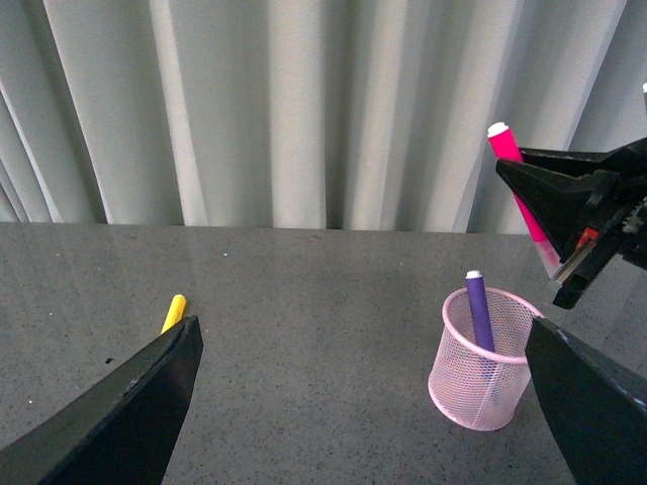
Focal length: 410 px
Across and up/down, how far is the pink pen from where the TCP is pointing? No need to be exact.
Answer:
right: 11 centimeters / up: 0 centimeters
Would the hand remain short of the pink pen following a 9.4 centimeters forward move along its axis?
Answer:
yes
